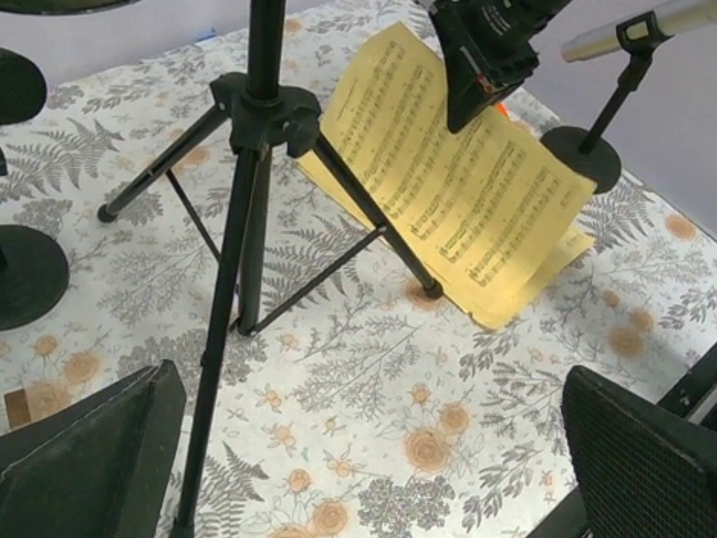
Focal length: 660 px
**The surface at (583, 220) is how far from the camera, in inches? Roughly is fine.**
31 in

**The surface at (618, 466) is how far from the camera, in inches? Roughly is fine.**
4 in

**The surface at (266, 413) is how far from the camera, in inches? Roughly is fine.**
23 in

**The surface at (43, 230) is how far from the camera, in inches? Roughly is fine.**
26 in

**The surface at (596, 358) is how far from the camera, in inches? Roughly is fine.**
26 in

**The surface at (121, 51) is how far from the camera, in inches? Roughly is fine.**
32 in

